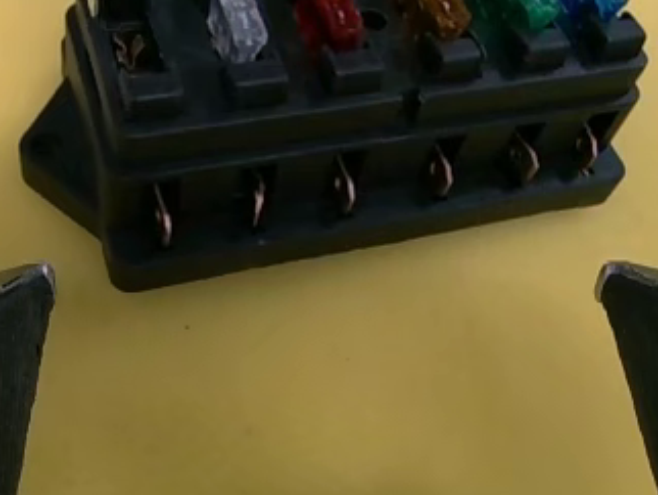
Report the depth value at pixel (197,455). around 0.113m
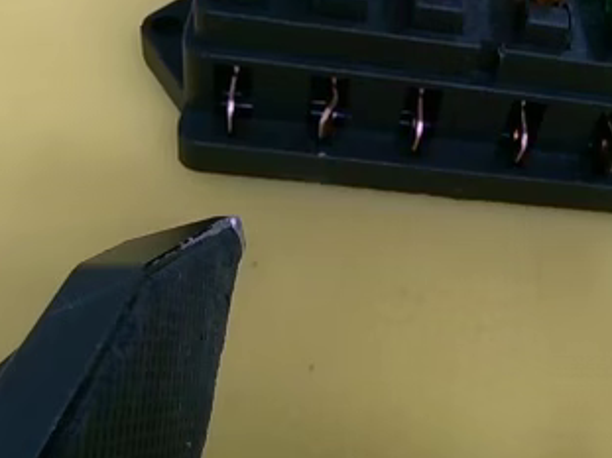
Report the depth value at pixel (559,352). around 0.124m
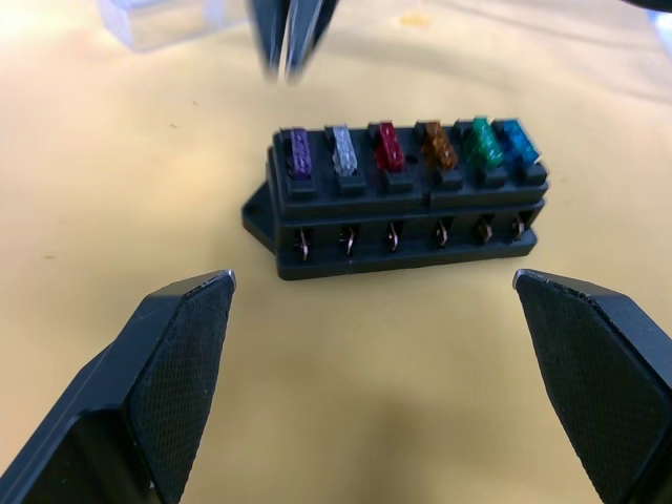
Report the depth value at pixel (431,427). around 0.113m
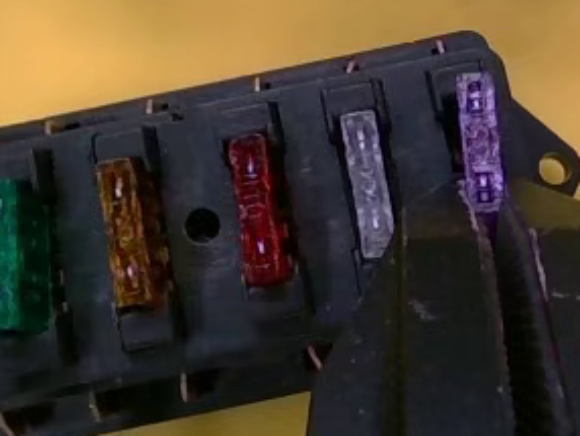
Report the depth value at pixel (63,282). around 0.132m
